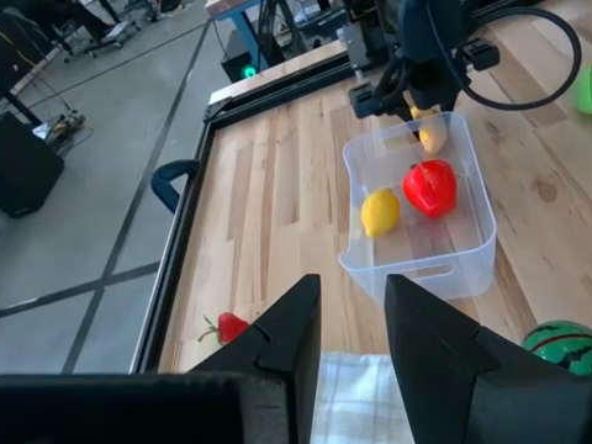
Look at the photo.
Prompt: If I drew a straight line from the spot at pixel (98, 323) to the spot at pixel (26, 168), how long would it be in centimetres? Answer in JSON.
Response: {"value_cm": 212}

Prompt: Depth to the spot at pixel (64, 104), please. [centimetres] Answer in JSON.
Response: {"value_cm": 509}

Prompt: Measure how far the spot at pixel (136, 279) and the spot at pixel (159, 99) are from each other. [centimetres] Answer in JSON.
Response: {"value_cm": 241}

